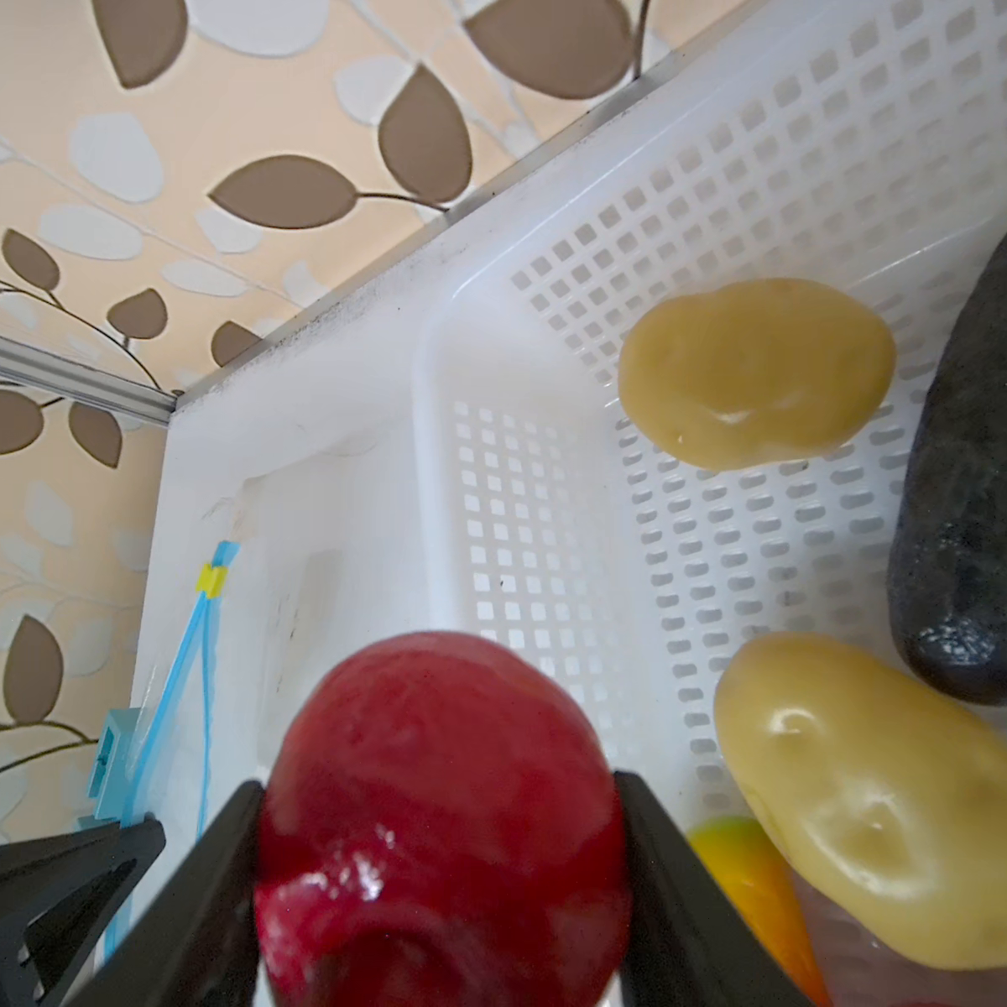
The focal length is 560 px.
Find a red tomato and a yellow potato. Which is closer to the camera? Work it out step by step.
Red tomato: pixel (442, 875), depth ≈ 6.6 cm
Yellow potato: pixel (912, 816), depth ≈ 15.0 cm
Comparison: 6.6 < 15.0
Answer: red tomato
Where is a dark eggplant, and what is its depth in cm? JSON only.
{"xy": [973, 540], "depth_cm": 16.4}
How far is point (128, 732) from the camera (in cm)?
51.4
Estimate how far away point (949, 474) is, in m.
0.172
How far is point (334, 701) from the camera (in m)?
0.082
